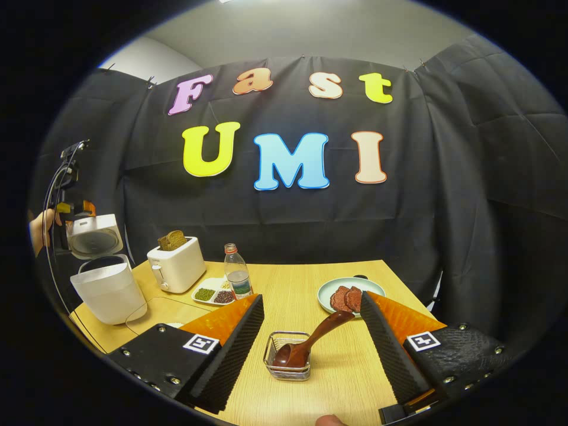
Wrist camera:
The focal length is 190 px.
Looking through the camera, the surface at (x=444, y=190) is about 619 mm away.
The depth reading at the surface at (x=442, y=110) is 581 mm.
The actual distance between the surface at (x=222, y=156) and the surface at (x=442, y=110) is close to 1179 mm.
